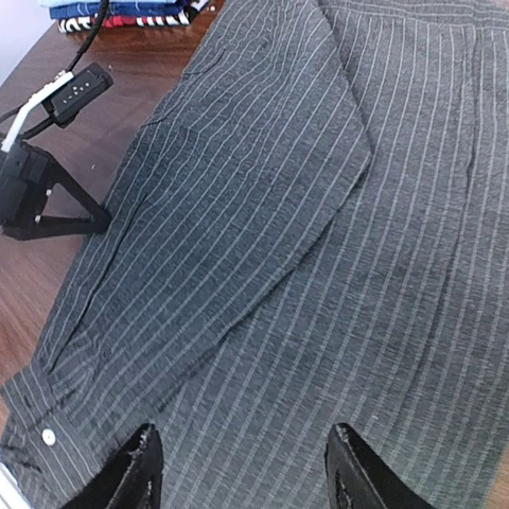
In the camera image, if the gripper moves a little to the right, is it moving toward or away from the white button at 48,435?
Away from

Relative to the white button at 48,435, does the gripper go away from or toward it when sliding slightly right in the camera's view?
Away from

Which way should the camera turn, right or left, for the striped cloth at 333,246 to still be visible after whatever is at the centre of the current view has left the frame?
Right

